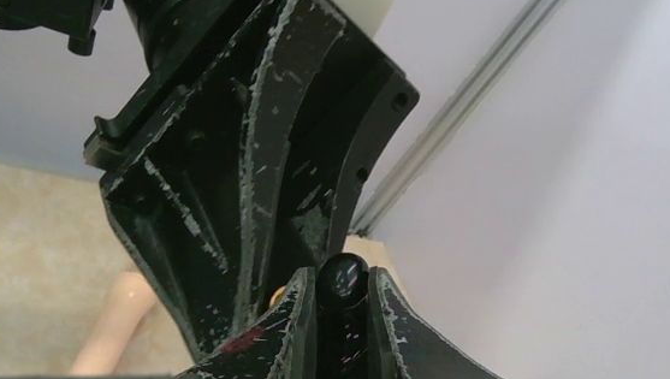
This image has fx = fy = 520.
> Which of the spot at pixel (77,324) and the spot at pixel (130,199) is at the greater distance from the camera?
the spot at pixel (77,324)
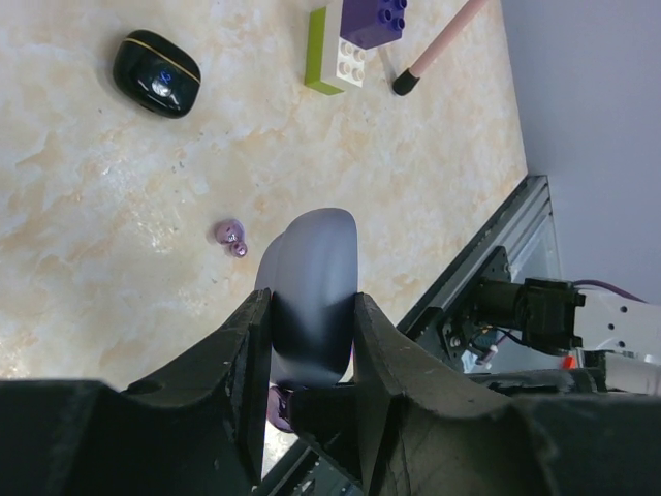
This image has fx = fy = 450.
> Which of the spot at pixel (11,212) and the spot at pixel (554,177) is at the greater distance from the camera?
the spot at pixel (554,177)
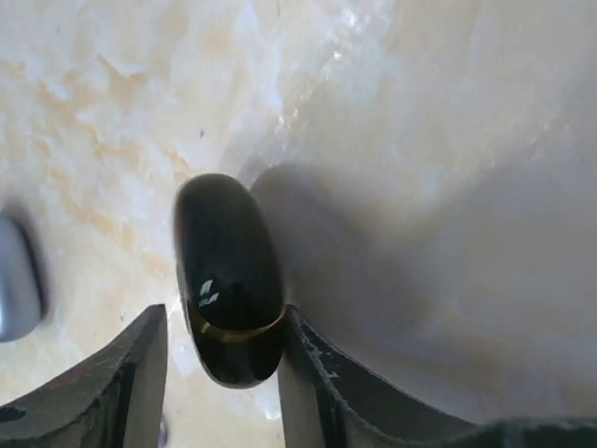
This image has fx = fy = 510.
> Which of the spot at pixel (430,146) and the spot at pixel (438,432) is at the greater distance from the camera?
the spot at pixel (430,146)
